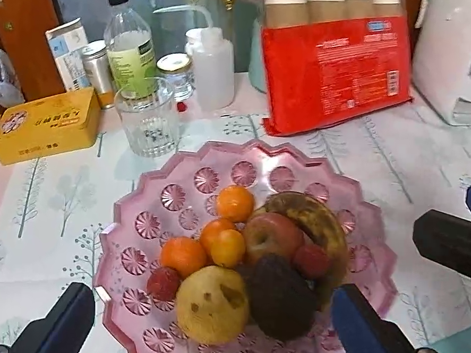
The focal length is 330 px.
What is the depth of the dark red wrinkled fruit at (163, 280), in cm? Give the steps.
True size ≈ 3.1 cm
Endpoints: (157, 299), (169, 267)
Size in the image = sqrt((169 - 157)^2 + (299 - 267)^2) = 34 px
Distance from the camera = focal length * true size / size in the image = 330 * 3.1 / 34 = 30.1 cm
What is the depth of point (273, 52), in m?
0.382
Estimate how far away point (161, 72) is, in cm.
50.2
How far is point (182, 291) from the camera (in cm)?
27.2
